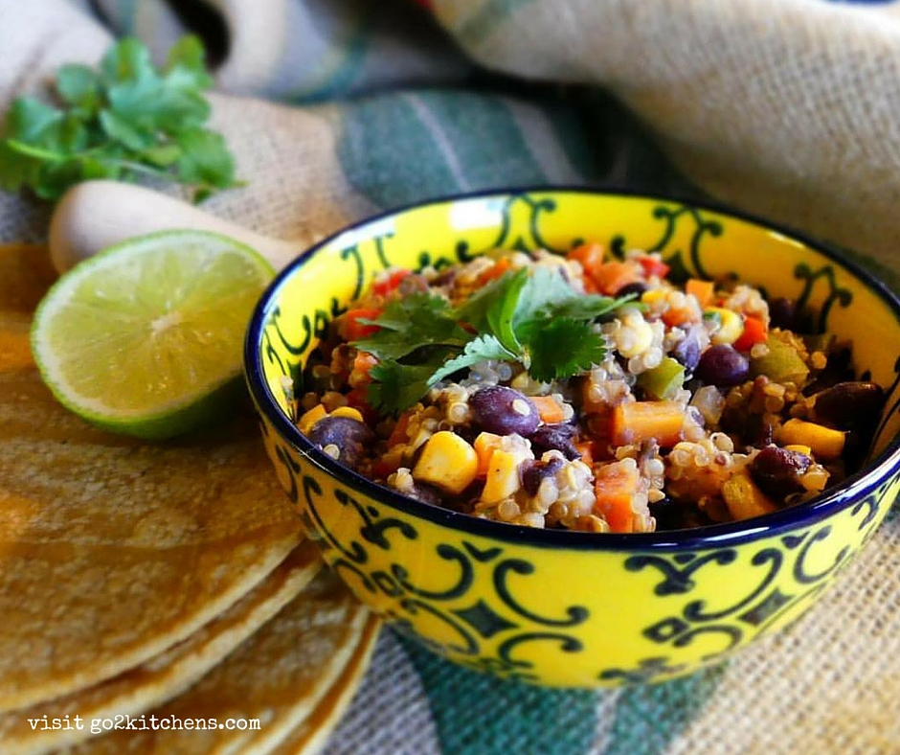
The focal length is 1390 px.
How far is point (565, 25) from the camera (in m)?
0.349
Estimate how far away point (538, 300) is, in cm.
25.8
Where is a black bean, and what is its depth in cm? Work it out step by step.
Pixel: (849, 405)
Edge pixels: (813, 411), (884, 400)
Size in pixels = sqrt((884 - 813)^2 + (411 - 400)^2) = 72 px
True size: about 1.2 cm
Distance from the camera = focal length * true size / size in pixels = 1390 * 1.2 / 72 = 23.2 cm
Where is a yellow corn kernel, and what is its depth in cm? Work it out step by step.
Pixel: (812, 438)
Edge pixels: (778, 428), (843, 446)
Size in pixels = sqrt((843 - 778)^2 + (446 - 428)^2) = 67 px
True size: about 1.1 cm
Distance from the camera = focal length * true size / size in pixels = 1390 * 1.1 / 67 = 22.8 cm
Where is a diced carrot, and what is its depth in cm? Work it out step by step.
Pixel: (648, 423)
Edge pixels: (613, 424), (684, 421)
Size in pixels = sqrt((684 - 613)^2 + (424 - 421)^2) = 71 px
True size: about 1.2 cm
Distance from the camera = focal length * true size / size in pixels = 1390 * 1.2 / 71 = 23.5 cm
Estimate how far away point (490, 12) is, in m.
0.361
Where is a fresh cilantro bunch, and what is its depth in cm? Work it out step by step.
Pixel: (484, 334)
Edge pixels: (358, 348), (632, 296)
Size in pixels = sqrt((632 - 358)^2 + (348 - 296)^2) = 279 px
True size: about 5.1 cm
Distance from the camera = focal length * true size / size in pixels = 1390 * 5.1 / 279 = 25.4 cm
